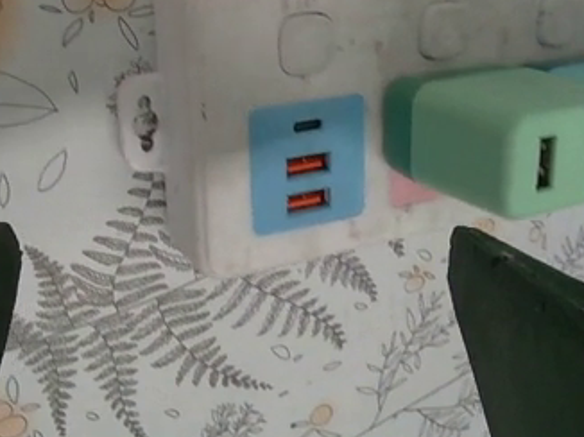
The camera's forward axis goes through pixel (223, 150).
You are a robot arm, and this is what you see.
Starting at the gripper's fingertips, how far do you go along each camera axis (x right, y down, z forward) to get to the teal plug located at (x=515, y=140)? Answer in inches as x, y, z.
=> (2.4, -0.8, -0.1)
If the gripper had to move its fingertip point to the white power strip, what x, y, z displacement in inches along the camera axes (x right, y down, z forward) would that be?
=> (0.2, -1.8, 0.8)
